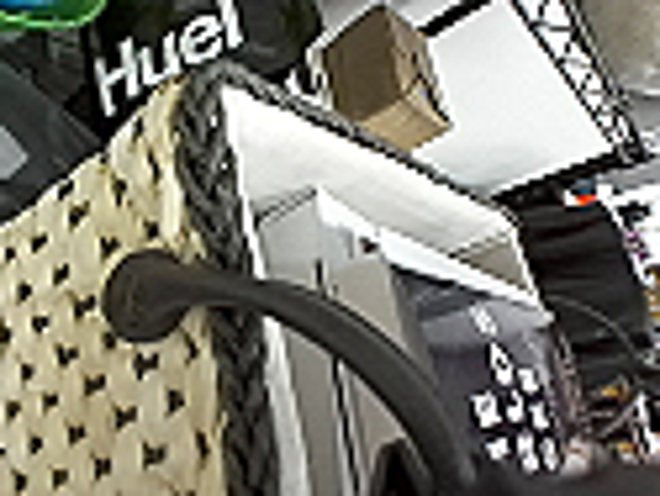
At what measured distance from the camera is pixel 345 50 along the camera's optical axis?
0.681 m

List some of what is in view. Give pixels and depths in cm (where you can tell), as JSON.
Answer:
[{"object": "cardboard box", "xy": [382, 65], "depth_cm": 63.1}, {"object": "basket", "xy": [76, 387]}]

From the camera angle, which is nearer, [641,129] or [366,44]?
[641,129]

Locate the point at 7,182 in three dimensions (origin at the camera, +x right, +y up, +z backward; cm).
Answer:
(-26.3, 5.4, -38.8)

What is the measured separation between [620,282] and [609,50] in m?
1.060

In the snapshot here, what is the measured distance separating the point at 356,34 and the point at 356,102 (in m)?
0.105

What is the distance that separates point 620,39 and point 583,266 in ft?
3.586

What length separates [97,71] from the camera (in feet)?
1.580

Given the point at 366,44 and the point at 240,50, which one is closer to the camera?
the point at 240,50

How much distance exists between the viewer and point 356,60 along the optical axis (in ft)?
2.174

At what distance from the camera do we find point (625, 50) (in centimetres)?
41.6

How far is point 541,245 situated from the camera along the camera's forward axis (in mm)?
1455

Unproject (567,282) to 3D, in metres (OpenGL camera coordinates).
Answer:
(0.696, -0.101, -1.380)

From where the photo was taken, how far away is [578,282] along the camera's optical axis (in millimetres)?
1360

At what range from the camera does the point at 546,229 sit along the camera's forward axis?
1.442m

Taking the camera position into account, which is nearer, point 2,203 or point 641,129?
point 2,203

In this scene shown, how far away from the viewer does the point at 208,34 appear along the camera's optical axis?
17.23 inches

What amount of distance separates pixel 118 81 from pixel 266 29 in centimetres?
16.1
